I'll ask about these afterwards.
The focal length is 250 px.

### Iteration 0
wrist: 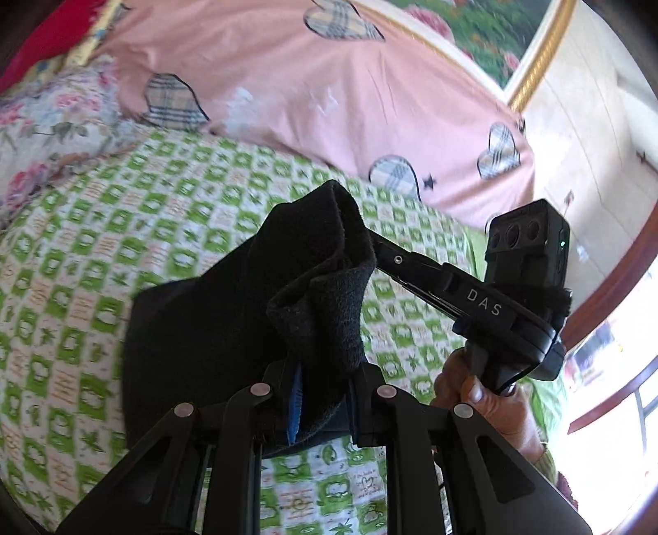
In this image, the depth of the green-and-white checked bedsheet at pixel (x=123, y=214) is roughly 27.8 centimeters.
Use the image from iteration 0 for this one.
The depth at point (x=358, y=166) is 55.5 centimeters.
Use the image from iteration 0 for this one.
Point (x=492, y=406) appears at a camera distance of 11.5 centimeters.

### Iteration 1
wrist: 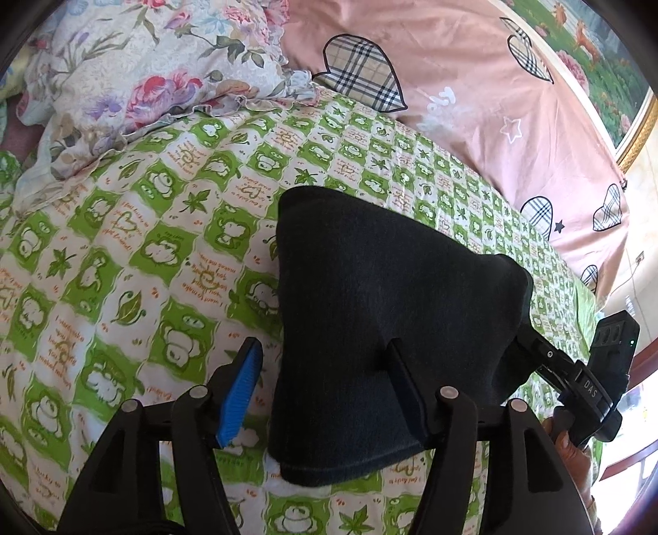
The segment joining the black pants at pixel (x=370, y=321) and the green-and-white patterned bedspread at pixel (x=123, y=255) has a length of 15.8 centimeters.
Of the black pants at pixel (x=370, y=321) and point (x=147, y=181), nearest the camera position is the black pants at pixel (x=370, y=321).
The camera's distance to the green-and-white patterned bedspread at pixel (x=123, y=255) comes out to 12.9 centimeters.
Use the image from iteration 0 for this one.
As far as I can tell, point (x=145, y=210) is 30.2 centimeters from the camera.

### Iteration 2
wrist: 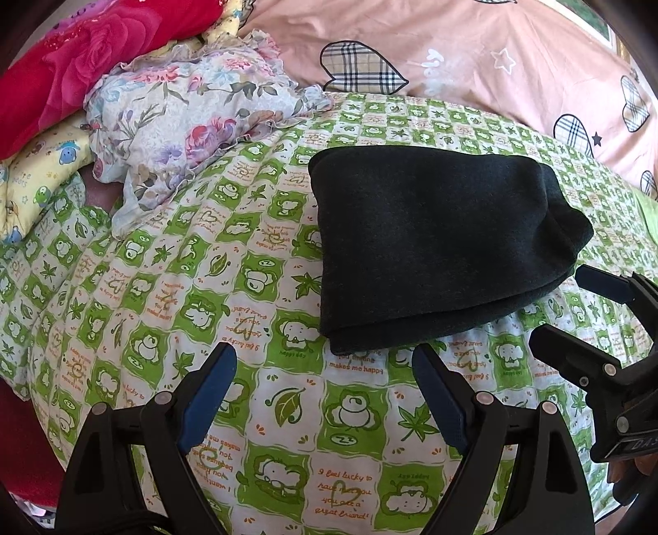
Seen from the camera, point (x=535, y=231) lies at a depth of 13.9 centimeters.
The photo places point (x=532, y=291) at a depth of 13.3 centimeters.
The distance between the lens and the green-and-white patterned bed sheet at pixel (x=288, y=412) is 13.5 centimeters.
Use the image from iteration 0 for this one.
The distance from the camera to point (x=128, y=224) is 27.5 centimeters.
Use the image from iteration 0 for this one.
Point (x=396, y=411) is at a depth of 6.7 centimeters.
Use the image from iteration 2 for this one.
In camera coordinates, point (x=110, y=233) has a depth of 23.3 centimeters.
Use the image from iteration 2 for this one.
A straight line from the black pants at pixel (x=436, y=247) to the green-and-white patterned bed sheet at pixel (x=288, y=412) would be 13.4 centimeters long.
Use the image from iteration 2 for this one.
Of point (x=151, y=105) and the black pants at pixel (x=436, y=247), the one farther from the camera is point (x=151, y=105).
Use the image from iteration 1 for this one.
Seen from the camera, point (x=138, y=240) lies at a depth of 14.0 centimeters.
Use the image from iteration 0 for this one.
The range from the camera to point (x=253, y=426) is 6.5 centimeters.
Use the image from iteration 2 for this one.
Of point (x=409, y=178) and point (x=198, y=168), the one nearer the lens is point (x=409, y=178).
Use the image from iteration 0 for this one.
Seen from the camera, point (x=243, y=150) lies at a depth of 44.0 centimeters.
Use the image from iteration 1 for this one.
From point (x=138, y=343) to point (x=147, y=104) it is 23.3 centimeters.
